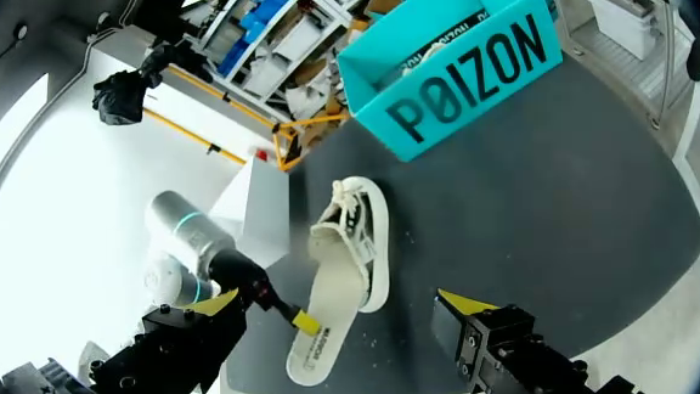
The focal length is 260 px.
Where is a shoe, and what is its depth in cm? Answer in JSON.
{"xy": [361, 228], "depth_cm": 41.9}
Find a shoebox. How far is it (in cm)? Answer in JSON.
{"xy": [473, 76], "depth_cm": 32.5}
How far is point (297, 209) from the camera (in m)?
0.714
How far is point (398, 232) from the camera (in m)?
0.437
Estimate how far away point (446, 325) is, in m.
0.094
